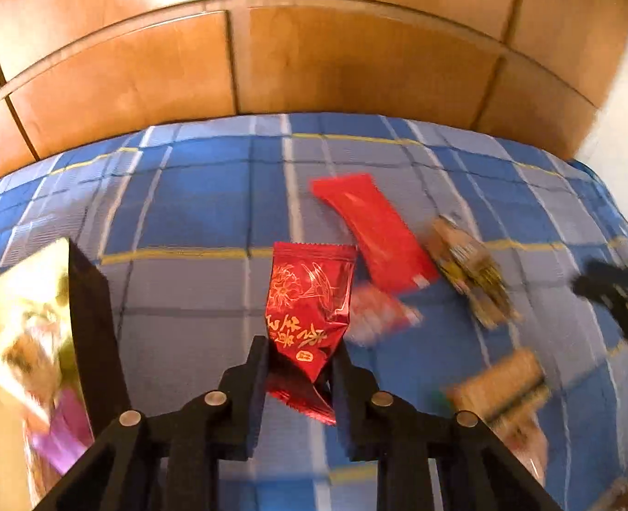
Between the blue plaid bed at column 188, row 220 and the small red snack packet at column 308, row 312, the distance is 6.3 inches.
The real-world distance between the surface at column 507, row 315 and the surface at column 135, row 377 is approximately 10.4 inches.
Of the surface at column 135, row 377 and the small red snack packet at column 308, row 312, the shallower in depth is the small red snack packet at column 308, row 312.
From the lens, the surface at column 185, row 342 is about 6.4 inches away.
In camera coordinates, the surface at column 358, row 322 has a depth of 6.1 inches.
